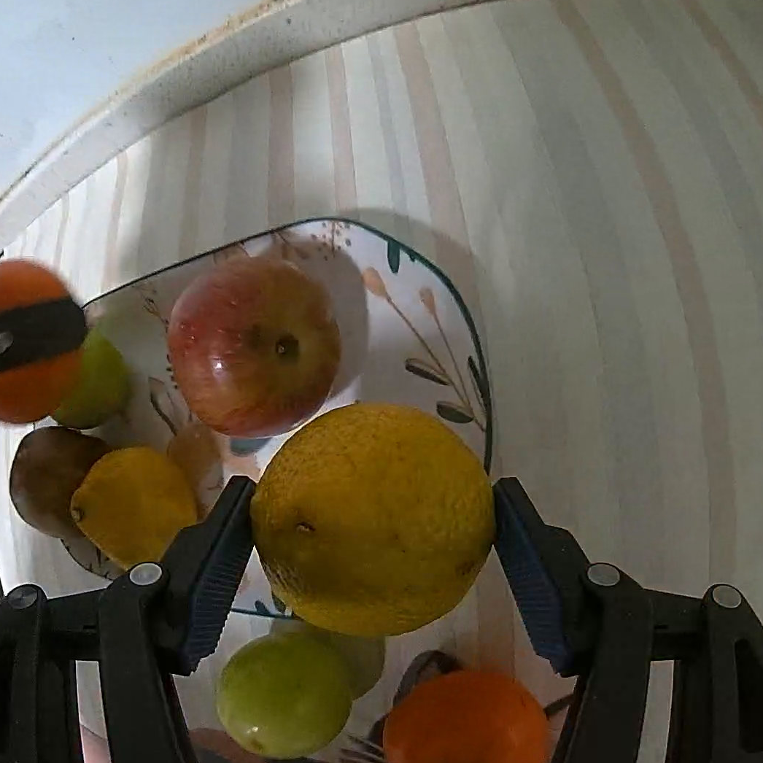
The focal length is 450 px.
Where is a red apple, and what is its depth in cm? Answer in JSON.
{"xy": [252, 329], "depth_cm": 13.6}
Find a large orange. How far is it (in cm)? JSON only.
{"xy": [25, 394], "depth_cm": 11.9}
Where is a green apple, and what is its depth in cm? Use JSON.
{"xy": [284, 691], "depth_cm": 13.1}
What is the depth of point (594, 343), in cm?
15.7
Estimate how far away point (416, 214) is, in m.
0.19
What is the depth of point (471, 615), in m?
0.16
